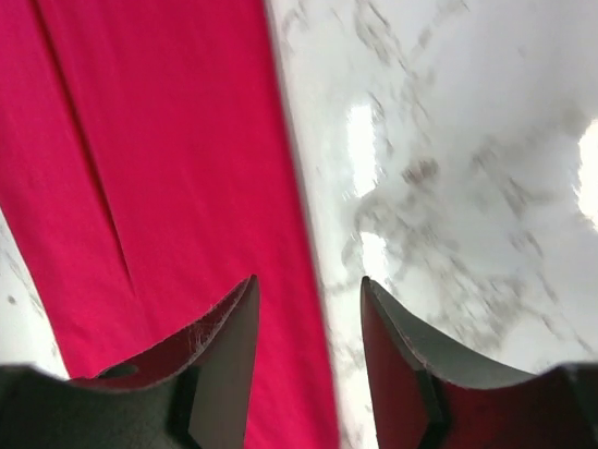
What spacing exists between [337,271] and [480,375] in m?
0.12

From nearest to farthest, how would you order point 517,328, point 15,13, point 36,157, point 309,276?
point 517,328
point 309,276
point 15,13
point 36,157

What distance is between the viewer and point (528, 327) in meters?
0.15

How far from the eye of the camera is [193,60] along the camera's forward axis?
0.18 metres

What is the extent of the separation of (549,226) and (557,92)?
0.04m

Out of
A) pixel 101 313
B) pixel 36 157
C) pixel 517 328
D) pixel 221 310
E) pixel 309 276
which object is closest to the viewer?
pixel 221 310

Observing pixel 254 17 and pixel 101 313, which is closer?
pixel 254 17

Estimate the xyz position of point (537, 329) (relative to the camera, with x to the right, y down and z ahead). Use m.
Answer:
(0.088, 0.039, 0.153)

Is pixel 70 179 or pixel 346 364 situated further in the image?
pixel 70 179

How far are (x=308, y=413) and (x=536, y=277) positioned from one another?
0.434ft

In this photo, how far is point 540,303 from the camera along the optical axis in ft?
0.49

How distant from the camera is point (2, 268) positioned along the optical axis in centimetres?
33.2

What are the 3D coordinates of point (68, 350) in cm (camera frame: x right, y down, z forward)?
(-16.9, 9.2, 31.3)

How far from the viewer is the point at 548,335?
0.15m

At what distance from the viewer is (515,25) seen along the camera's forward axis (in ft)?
0.42

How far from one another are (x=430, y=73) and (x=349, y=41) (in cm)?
3.2

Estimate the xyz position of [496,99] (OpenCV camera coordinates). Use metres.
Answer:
(0.065, -0.041, 0.137)

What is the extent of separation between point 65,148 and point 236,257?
12.1 centimetres

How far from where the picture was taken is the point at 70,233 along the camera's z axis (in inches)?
10.54

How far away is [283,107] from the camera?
0.17 meters

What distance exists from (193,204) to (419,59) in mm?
124

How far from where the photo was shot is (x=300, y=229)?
0.19m

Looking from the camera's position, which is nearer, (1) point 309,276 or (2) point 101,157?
(1) point 309,276
